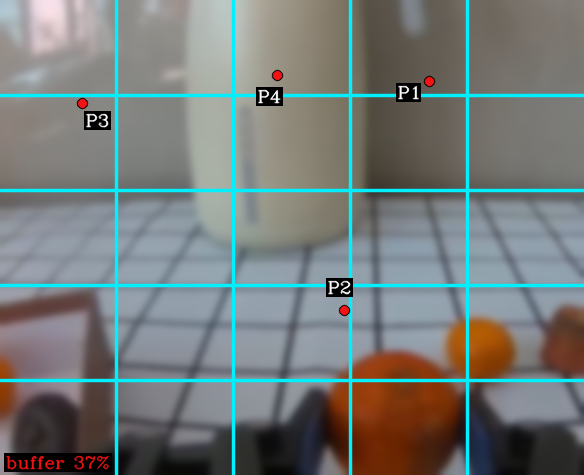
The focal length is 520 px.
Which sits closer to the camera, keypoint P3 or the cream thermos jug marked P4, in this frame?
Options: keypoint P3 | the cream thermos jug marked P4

the cream thermos jug marked P4

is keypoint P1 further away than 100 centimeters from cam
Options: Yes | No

No

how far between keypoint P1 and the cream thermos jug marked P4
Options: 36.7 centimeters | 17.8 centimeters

17.8 centimeters

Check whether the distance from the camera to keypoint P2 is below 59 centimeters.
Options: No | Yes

Yes

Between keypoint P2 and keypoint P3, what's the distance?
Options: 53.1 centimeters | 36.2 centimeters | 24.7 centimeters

36.2 centimeters

